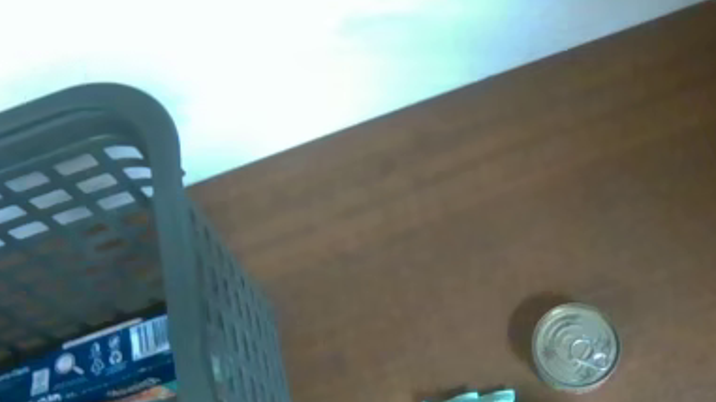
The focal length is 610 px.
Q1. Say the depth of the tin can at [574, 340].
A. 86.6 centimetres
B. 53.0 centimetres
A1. B.

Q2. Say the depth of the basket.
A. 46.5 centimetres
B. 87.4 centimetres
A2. A.

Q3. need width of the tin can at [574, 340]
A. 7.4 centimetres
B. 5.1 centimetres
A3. A.

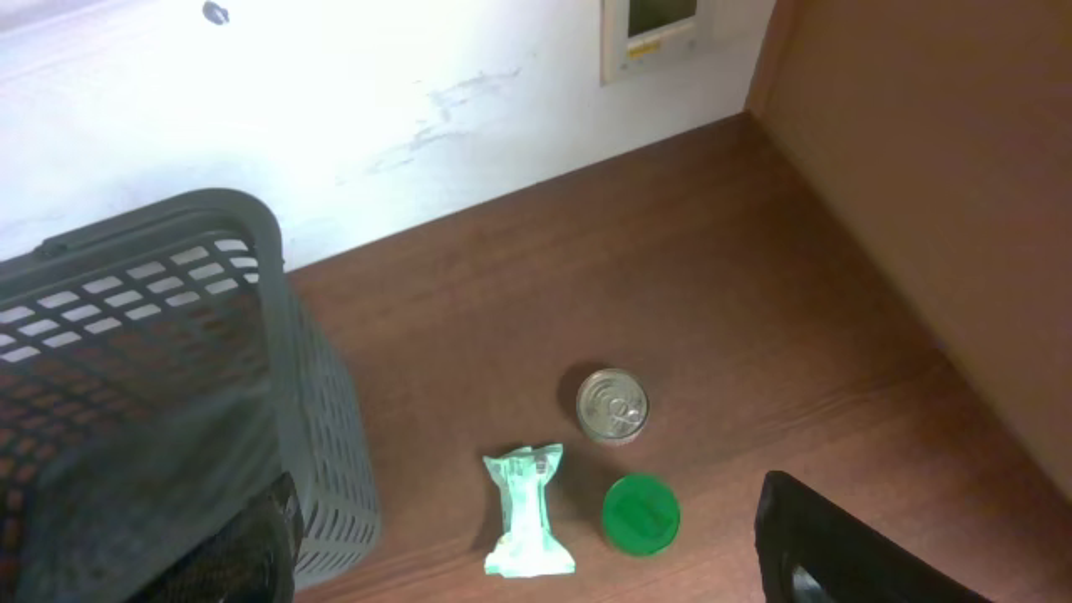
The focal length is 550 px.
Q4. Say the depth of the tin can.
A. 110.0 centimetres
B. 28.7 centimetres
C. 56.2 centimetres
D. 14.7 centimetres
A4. C.

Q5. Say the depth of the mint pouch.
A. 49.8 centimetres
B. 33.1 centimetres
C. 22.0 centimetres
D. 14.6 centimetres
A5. A.

